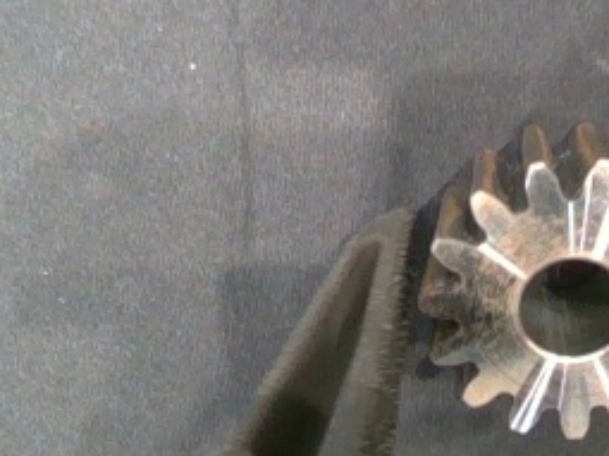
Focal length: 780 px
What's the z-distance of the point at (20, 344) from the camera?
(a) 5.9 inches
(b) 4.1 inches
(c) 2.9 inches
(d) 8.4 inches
(a) 5.9 inches
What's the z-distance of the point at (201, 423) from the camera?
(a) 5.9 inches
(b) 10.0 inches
(a) 5.9 inches
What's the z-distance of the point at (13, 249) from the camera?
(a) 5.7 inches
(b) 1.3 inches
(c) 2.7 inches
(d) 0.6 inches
(a) 5.7 inches
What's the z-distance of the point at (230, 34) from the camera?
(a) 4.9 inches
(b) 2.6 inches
(a) 4.9 inches
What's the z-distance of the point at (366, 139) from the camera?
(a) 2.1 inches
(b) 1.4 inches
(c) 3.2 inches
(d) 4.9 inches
(d) 4.9 inches
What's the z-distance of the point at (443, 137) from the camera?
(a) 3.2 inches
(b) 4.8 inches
(b) 4.8 inches
